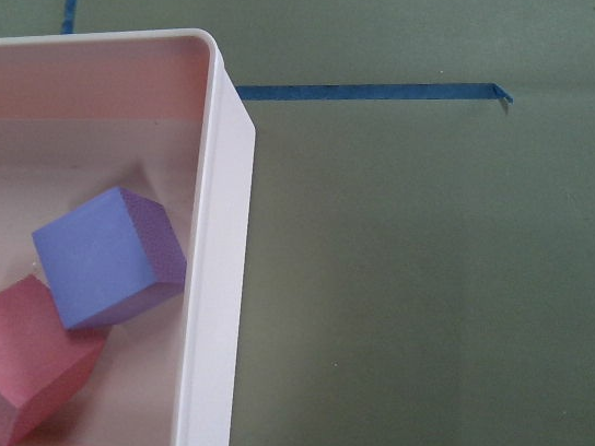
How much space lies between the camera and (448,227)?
31.4 cm

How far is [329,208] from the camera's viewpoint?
329 mm

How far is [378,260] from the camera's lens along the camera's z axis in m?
0.319

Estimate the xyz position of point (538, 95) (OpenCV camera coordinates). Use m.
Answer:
(0.148, -0.078, 0.314)

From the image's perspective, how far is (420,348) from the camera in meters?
0.307

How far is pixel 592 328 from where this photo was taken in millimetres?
292

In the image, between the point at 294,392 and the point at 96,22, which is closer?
the point at 294,392

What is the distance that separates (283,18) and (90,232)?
19.6cm

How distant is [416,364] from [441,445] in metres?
0.048

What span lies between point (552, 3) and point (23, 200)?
0.385 meters

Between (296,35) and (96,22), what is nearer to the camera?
(296,35)

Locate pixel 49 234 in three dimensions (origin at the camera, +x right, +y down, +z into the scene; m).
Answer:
(-0.144, 0.007, 0.292)

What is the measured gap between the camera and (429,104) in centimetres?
32.6

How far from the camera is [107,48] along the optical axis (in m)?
0.265

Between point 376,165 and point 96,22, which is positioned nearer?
point 376,165

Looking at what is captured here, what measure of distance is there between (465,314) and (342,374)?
3.26 inches

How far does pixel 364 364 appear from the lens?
0.312 metres

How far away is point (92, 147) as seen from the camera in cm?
36.4

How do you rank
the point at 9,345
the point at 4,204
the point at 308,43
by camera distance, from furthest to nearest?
the point at 4,204, the point at 308,43, the point at 9,345

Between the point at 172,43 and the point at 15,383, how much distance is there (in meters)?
0.198

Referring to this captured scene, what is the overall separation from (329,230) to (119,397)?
0.179 metres

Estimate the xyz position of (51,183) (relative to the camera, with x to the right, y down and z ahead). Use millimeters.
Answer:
(-179, -29, 366)

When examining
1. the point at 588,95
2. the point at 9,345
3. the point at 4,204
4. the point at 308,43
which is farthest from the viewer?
the point at 4,204
